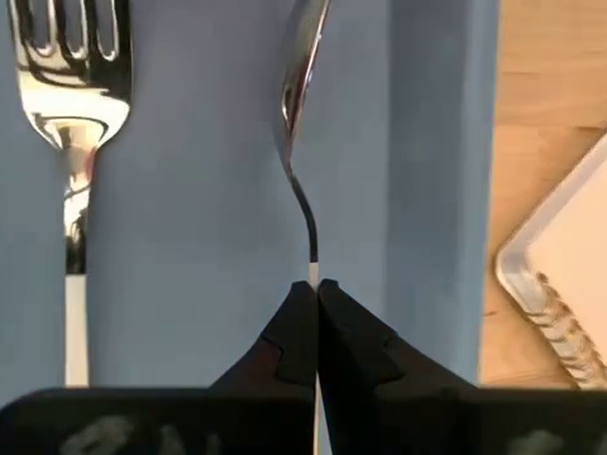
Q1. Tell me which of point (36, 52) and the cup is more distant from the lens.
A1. Not in view.

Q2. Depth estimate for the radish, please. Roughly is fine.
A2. Radish not visible.

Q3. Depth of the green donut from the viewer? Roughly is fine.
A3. Not in view.

